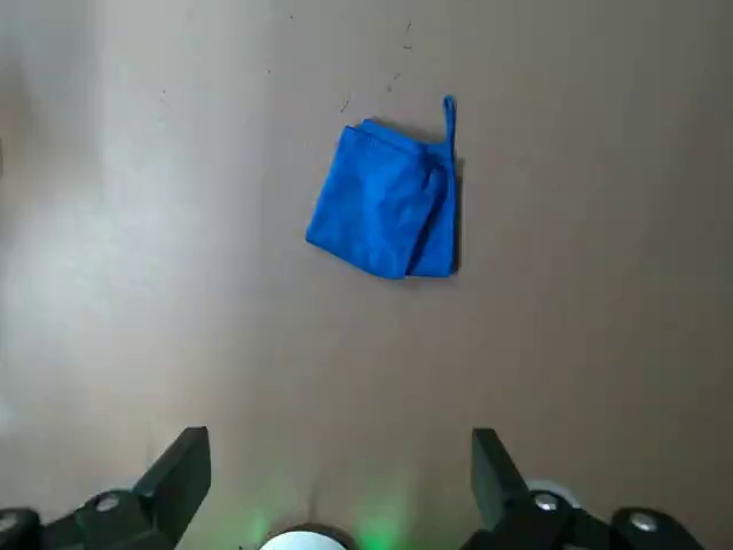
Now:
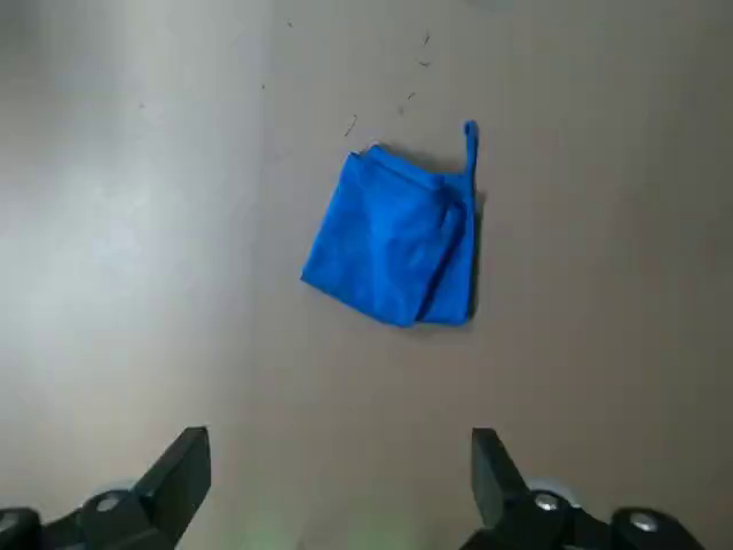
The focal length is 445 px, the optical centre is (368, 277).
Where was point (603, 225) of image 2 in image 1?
[568, 185]
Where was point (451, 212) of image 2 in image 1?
[434, 175]
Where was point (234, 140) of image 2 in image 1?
[244, 118]
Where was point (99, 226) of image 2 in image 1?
[126, 197]
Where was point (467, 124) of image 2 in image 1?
[446, 98]
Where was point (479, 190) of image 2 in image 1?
[458, 156]
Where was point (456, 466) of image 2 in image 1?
[447, 411]
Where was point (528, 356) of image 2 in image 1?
[507, 306]
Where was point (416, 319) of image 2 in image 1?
[406, 273]
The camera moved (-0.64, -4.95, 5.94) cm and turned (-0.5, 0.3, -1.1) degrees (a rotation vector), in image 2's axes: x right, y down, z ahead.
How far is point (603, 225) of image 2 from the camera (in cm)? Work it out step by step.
In image 1: (568, 185)
Lens distortion: small
Corrected for the turn = (568, 185) rotated by (0.5, -0.3, 1.1) degrees = (567, 185)
Disparity in y = 185 - 225 = -40 px
Pixels from centre = 185 - 277 = -92 px
Depth = (focal length * move down - pixels from centre * move ahead) / disparity = (445 * (-4.95) - (-92) * 5.94) / (-40) = (-2202.75 - (-546.48)) / (-40) = -1656.27 / (-40) = 41.4 cm
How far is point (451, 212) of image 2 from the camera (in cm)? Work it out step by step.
In image 1: (434, 175)
Lens distortion: small
Corrected for the turn = (434, 175) rotated by (0.5, -0.3, 1.1) degrees = (434, 172)
Disparity in y = 172 - 212 = -40 px
Pixels from centre = 172 - 277 = -105 px
Depth = (focal length * move down - pixels from centre * move ahead) / disparity = (445 * (-4.95) - (-105) * 5.94) / (-40) = (-2202.75 - (-623.7)) / (-40) = -1579.05 / (-40) = 39.5 cm
